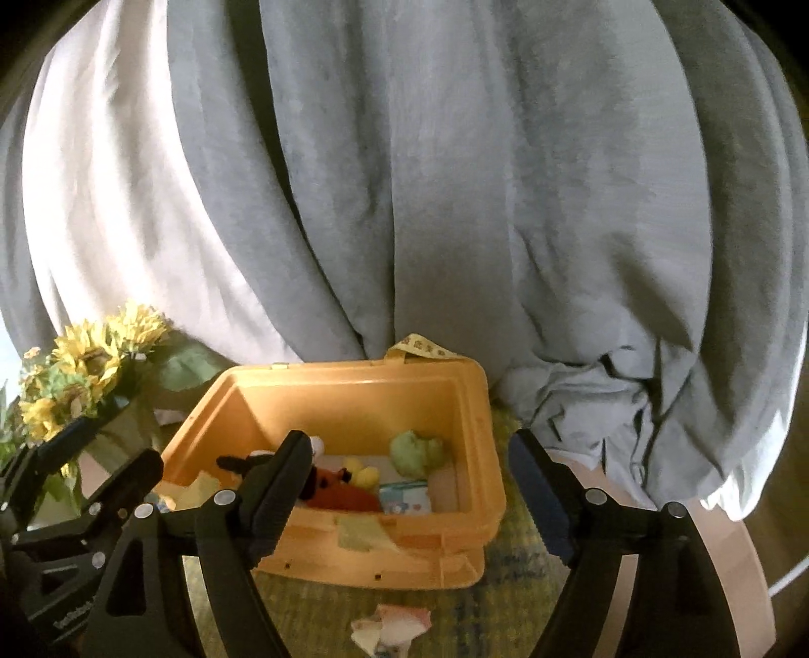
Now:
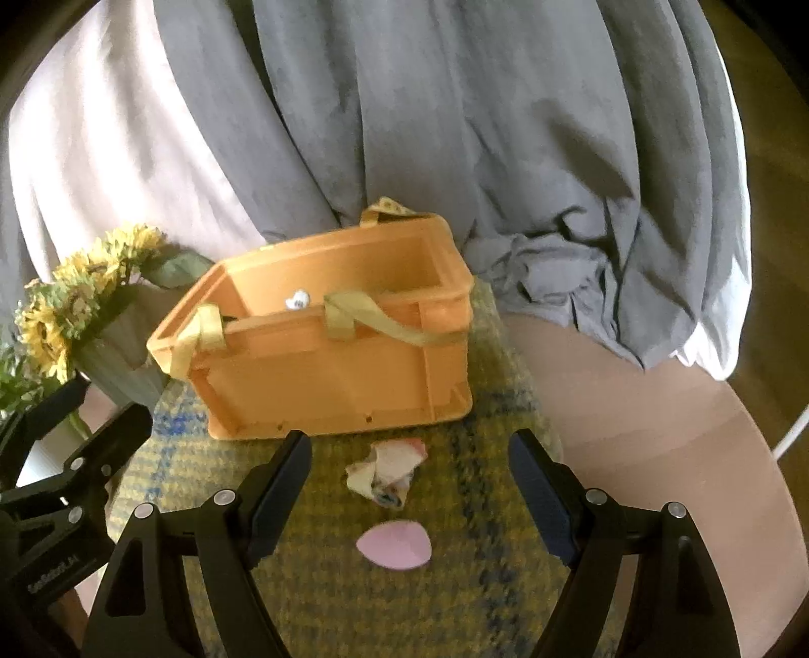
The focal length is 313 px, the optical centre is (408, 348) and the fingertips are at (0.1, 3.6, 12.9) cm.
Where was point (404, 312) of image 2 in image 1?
[424, 540]
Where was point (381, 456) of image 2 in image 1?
[386, 625]
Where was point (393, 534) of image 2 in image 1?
out of view
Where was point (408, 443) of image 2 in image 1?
[414, 615]
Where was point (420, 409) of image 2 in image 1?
[431, 575]
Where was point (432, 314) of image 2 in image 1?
[453, 540]
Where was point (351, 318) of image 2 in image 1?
[365, 542]
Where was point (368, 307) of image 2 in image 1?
[387, 543]
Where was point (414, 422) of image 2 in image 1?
[423, 587]
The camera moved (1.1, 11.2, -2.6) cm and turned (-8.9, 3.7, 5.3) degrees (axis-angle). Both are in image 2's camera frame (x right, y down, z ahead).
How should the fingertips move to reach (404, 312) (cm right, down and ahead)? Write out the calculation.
Match in image 1: (424, 540)
Lens distortion: too large to triangulate
Estimated depth ≈ 20.7 cm
Right of the camera = (x - centre x) * depth / focal length = (404 - 408) * 20.7 / 313 = -0.3 cm
Down from the camera = (y - centre y) * depth / focal length = (312 - 348) * 20.7 / 313 = -2.4 cm
Offset = (right, down, depth) - fingertips = (-0.3, -2.4, 20.7) - (0.1, 3.6, 12.9) = (-0.4, -6.0, 7.8) cm
Between the fingers? no
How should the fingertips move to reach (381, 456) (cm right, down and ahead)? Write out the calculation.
Match in image 1: (386, 625)
Lens distortion: too large to triangulate
Estimated depth ≈ 23.3 cm
Right of the camera ≈ -2.1 cm
Down from the camera ≈ 8.4 cm
Offset = (right, down, depth) - fingertips = (-2.1, 8.4, 23.3) - (0.1, 3.6, 12.9) = (-2.2, 4.8, 10.4) cm
Between the fingers? no
